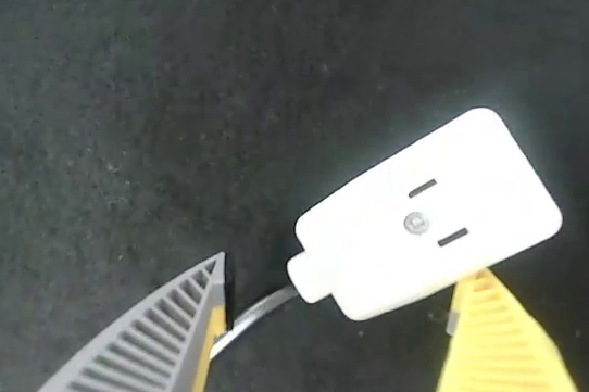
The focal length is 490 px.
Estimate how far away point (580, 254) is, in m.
0.12
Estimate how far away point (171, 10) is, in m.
0.13
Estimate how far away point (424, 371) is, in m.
0.13
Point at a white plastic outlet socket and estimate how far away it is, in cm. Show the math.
Pixel: (459, 201)
Edges: (302, 296), (528, 162)
Size in the image = sqrt((528 - 302)**2 + (296 - 162)**2) = 263 px
Actual size ~ 5.5 cm
Distance = focal length * actual size / size in the image = 490 * 5.5 / 263 = 10.2 cm
